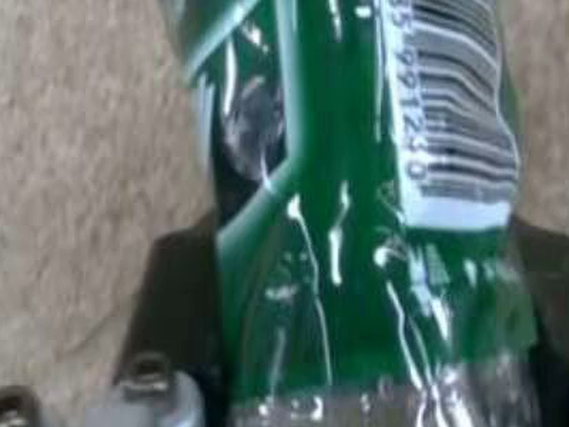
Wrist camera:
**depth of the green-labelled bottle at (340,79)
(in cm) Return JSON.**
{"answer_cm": 9.1}

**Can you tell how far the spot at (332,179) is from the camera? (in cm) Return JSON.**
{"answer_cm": 9.0}

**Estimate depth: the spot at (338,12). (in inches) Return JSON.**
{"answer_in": 3.6}

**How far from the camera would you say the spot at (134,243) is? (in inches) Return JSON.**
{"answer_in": 5.7}

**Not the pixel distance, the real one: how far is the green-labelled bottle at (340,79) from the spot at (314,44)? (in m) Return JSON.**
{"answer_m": 0.005}

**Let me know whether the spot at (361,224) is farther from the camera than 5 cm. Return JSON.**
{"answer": true}

